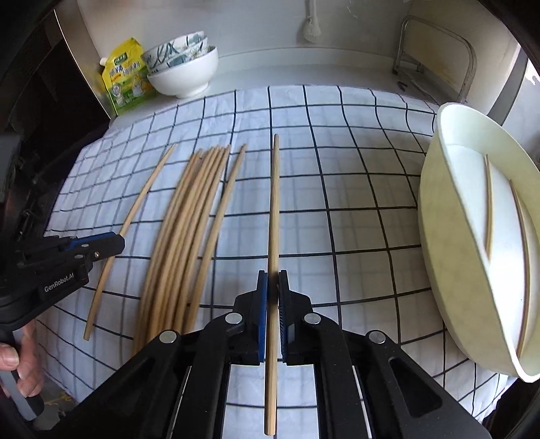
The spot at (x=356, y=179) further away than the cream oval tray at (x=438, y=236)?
Yes.

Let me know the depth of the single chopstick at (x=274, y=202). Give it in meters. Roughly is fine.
0.15

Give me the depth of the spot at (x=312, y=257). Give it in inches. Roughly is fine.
6

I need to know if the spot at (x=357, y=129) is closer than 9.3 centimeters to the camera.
No.

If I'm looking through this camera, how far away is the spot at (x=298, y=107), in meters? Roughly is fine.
0.23

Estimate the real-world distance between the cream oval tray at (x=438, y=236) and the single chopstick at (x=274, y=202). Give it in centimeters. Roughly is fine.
12

